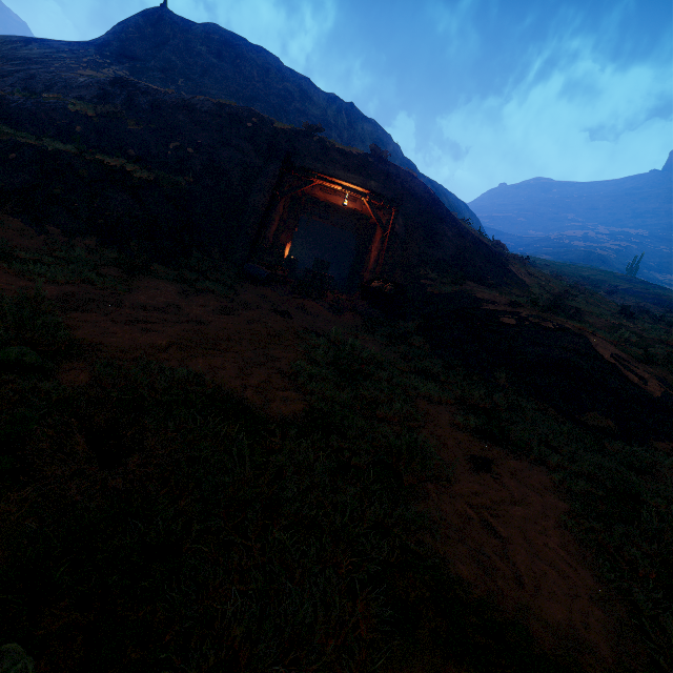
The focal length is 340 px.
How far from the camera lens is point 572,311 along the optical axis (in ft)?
41.6

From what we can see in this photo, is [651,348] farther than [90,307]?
Yes

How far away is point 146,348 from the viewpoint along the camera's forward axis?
4.36 meters

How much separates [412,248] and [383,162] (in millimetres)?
6081

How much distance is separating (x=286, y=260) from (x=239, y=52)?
31.9m

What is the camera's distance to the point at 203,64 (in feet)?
111

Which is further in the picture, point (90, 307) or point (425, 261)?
point (425, 261)

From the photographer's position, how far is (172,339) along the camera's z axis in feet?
16.2

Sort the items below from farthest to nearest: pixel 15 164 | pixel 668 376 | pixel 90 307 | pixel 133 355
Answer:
pixel 15 164, pixel 668 376, pixel 90 307, pixel 133 355

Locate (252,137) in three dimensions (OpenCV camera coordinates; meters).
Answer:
(-4.15, -9.90, 16.72)

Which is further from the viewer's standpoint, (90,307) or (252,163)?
(252,163)

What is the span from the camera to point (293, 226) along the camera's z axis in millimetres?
17922

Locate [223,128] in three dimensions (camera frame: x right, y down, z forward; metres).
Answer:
(-5.79, -10.64, 17.23)

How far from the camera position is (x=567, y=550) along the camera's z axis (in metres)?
2.79

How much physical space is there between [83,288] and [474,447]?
6.86 metres

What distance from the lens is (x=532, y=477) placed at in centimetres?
421

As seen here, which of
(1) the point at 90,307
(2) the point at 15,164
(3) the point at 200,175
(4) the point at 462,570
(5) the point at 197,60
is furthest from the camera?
(5) the point at 197,60

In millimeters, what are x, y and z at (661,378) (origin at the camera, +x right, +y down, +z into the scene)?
(8040, 1026, 8312)

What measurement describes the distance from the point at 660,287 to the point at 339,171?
52.1 m

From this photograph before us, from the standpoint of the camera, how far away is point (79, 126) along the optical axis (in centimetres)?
1422

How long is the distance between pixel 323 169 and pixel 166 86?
23097 millimetres

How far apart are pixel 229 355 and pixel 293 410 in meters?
1.60

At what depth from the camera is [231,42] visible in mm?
36625
